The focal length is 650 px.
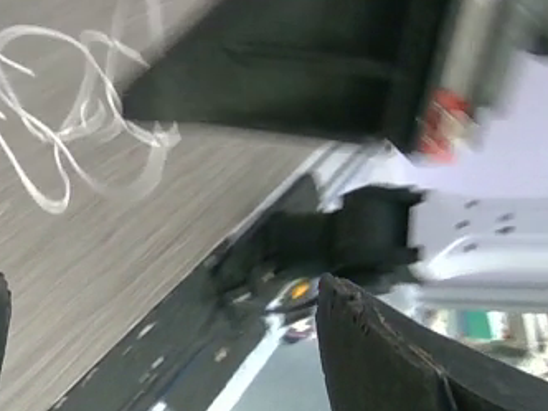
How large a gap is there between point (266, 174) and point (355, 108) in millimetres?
435

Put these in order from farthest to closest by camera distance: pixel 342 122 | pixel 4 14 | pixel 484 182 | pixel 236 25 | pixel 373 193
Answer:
pixel 484 182 → pixel 373 193 → pixel 4 14 → pixel 342 122 → pixel 236 25

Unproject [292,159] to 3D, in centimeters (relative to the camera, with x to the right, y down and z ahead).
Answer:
(1.8, -4.8, 68.2)

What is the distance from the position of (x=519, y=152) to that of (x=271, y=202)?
0.344 meters

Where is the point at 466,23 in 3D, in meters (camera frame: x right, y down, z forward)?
(0.049, -0.047, 0.176)

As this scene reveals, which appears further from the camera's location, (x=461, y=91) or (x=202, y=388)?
(x=202, y=388)

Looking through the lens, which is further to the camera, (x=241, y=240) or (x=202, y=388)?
(x=241, y=240)

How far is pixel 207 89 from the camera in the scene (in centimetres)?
19.1

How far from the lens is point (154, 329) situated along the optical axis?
487mm

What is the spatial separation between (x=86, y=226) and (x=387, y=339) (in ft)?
1.183

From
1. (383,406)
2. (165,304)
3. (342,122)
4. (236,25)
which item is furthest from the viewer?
(165,304)

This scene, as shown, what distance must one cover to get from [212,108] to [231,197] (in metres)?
0.391

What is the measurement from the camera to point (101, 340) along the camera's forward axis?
44.0cm

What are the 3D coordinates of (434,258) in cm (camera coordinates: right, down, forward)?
(12.2, 4.1, 52.4)

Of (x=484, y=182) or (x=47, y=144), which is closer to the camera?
(x=47, y=144)

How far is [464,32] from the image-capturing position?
0.177 metres

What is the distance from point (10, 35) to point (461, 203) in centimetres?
35.9

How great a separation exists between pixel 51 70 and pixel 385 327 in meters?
0.366

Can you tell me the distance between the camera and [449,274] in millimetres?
529

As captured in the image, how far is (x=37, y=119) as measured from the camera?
40.3 centimetres

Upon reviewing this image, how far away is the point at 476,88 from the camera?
186 millimetres

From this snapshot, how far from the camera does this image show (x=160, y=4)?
51.6cm

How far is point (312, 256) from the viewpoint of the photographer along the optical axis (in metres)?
0.584
